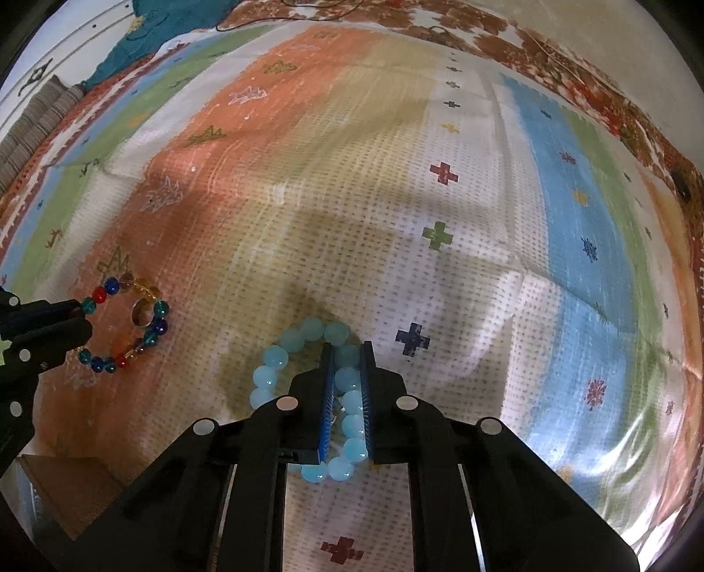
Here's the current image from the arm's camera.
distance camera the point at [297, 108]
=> 187 mm.
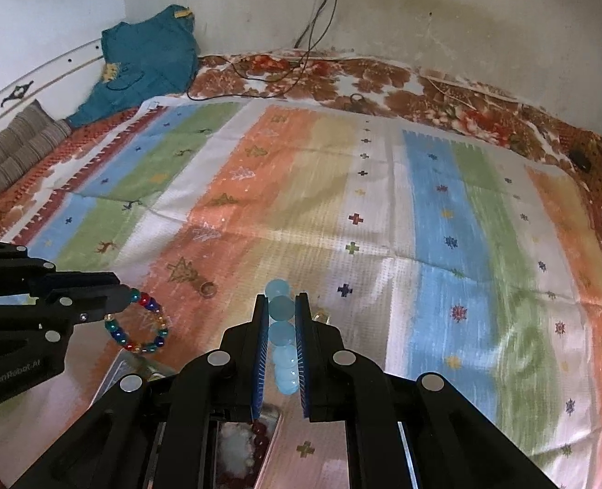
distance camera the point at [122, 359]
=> 183 mm.
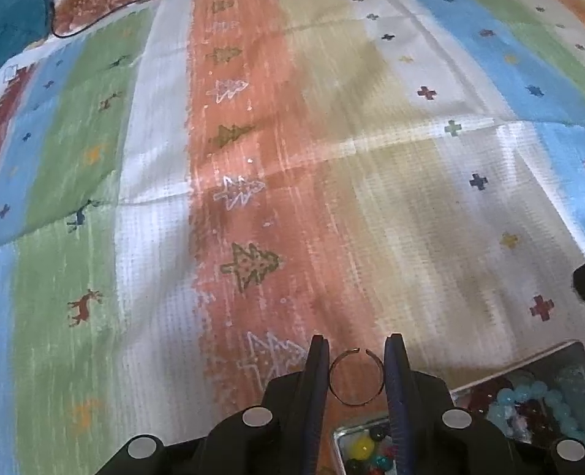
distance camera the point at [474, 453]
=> 57 mm.
